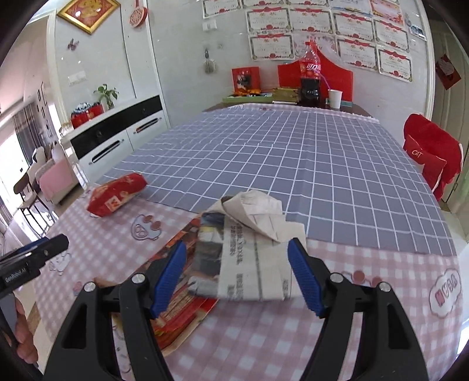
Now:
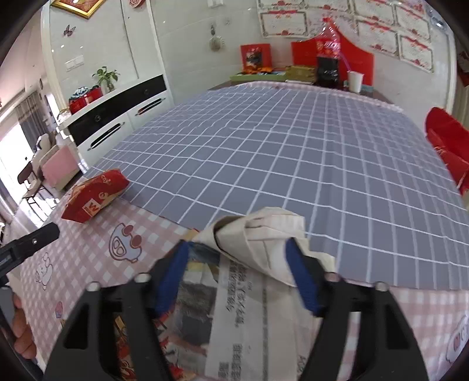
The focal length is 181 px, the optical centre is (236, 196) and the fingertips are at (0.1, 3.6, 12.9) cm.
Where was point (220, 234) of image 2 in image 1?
[226, 203]
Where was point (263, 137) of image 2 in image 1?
[251, 150]
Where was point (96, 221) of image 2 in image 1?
[116, 215]
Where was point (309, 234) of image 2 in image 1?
[285, 212]
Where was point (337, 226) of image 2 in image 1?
[307, 207]
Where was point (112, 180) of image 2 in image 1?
[134, 180]
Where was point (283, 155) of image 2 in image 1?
[267, 163]
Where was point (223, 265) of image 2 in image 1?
[226, 228]
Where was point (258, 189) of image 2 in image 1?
[249, 186]
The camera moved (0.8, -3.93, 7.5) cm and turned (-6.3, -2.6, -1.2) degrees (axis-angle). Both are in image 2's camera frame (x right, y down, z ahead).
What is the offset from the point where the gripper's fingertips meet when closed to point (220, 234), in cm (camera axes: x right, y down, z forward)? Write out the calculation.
In image 1: (226, 203)
Lens distortion: small
Without the rotation = (226, 203) rotated by (6.3, 2.6, 1.2) degrees = (234, 183)
Parallax in y = 183 - 234 = -51 px
Pixels from centre = 183 - 196 = -13 px
Depth = (focal length * move down - pixels from centre * move ahead) / parallax = (181 * (-3.93) - (-13) * 7.5) / (-51) = (-711.33 - (-97.5)) / (-51) = -613.83 / (-51) = 12.0 cm
Right of the camera = (x - centre x) * depth / focal length = (220 - 236) * 12.0 / 181 = -1.1 cm
Down from the camera = (y - centre y) * depth / focal length = (234 - 196) * 12.0 / 181 = 2.5 cm
Offset = (right, down, depth) - fingertips = (-1.1, 2.5, 12.0) - (0.1, 3.6, 12.9) = (-1.2, -1.1, -0.9) cm
Would closing now pinch that exact spot? maybe
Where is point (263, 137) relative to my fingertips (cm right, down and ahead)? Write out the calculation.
In image 1: (251, 150)
Lens distortion: small
Without the rotation = (251, 150) rotated by (6.3, 2.6, 1.2) degrees = (261, 128)
Parallax in y = 128 - 137 = -9 px, too small to triangulate
Depth: about 30.7 cm
Right of the camera: about 4.8 cm
Down from the camera: about -10.5 cm
Offset = (right, down, depth) - fingertips = (4.8, -10.5, 30.7) - (0.1, 3.6, 12.9) = (4.7, -14.1, 17.8) cm
Would closing now pinch that exact spot? no
